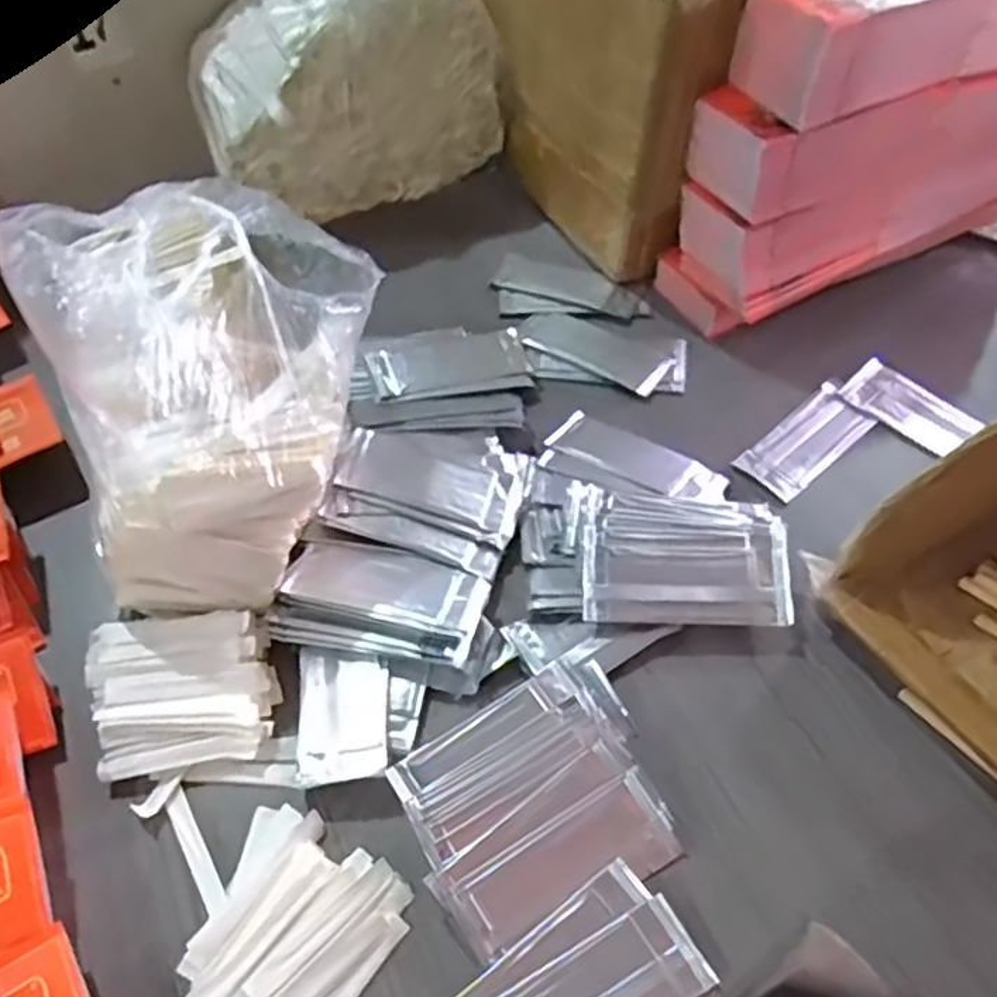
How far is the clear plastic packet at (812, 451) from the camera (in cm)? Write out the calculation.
Endpoints: (760, 486), (850, 405)
Real span ≈ 8.7 cm
Span in pixels = √((850 - 760)² + (486 - 405)²) = 121 px
Focal length ≈ 810 px
Depth = focal length · real span / span in pixels = 810 · 8.7 / 121 = 58.2 cm
